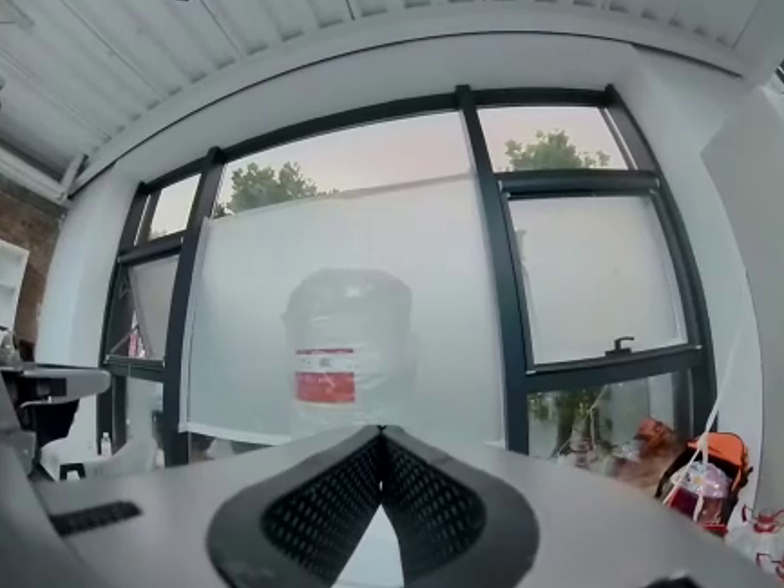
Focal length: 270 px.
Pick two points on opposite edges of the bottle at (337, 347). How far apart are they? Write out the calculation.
Real span ≈ 25.4 cm
Edges: (291, 349), (414, 344)
Span in the image = sqrt((414 - 291)^2 + (349 - 344)^2) = 123 px
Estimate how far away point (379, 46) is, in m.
1.144
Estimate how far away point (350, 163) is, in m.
1.455
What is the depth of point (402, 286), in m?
0.581
